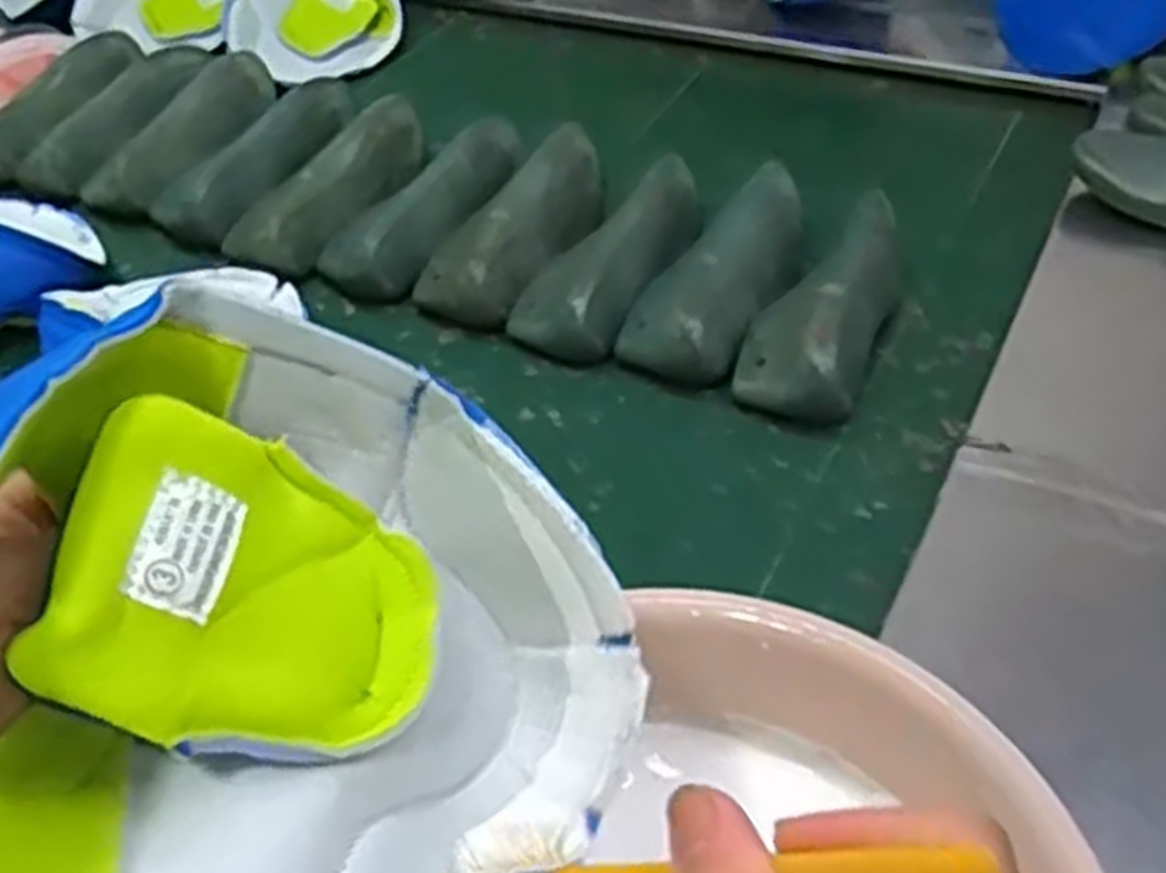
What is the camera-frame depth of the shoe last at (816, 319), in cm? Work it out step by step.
Edges: (873, 188), (783, 416)
Real size across the view ~ 17.2 cm
Apparent size = sqrt((873 - 783)**2 + (416 - 188)**2) = 245 px
Focal length ~ 1150 px
Depth = focal length * real size / apparent size = 1150 * 17.2 / 245 = 80.7 cm
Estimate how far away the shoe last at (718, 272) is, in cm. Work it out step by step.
Edges: (786, 167), (643, 369)
Real size across the view ~ 18.5 cm
Apparent size = sqrt((786 - 643)**2 + (369 - 167)**2) = 247 px
Depth = focal length * real size / apparent size = 1150 * 18.5 / 247 = 86.1 cm
